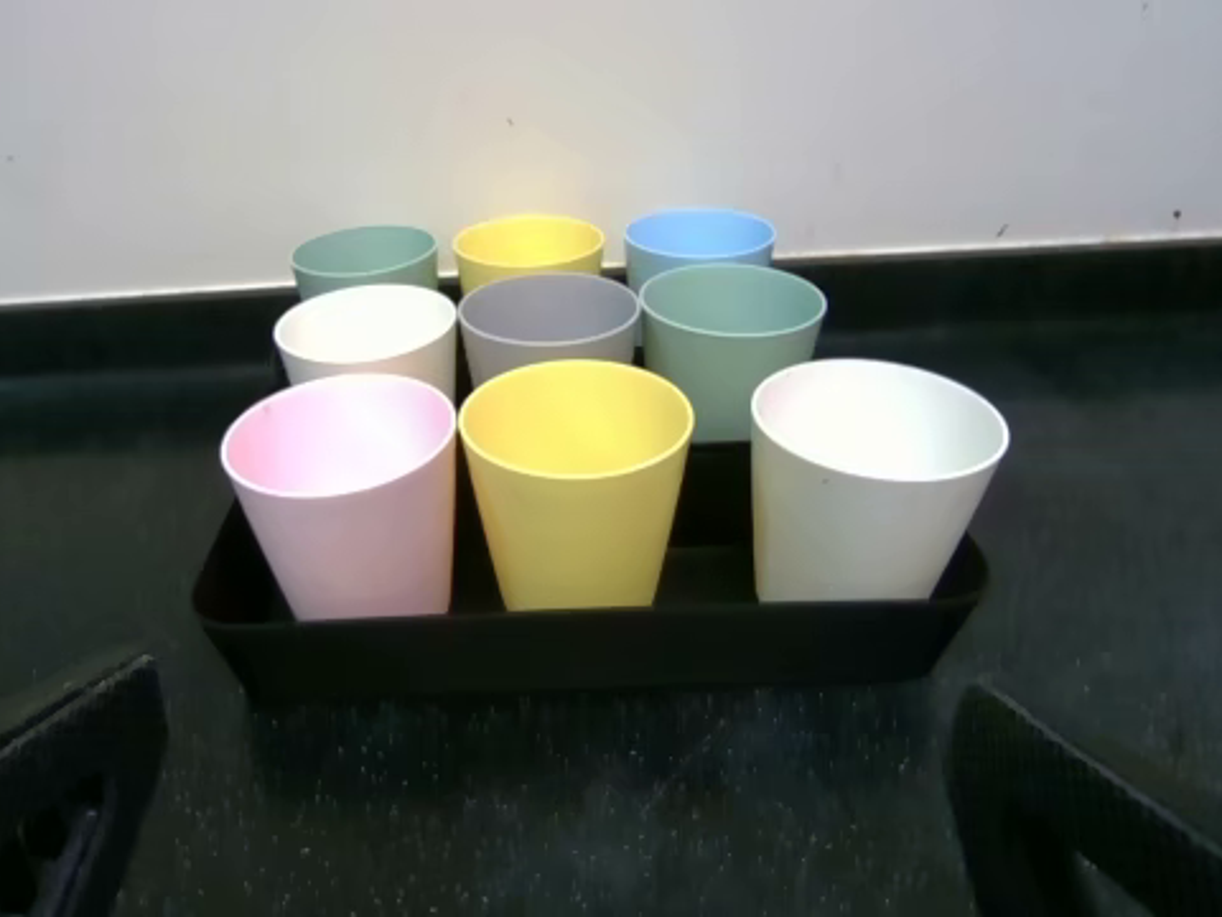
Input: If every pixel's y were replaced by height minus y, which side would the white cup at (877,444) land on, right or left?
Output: right
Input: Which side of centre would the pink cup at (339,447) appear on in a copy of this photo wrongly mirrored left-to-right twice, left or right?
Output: left
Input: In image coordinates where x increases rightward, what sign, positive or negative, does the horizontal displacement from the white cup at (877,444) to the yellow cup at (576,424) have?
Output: negative
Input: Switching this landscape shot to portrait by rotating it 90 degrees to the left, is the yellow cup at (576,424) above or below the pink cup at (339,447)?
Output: above
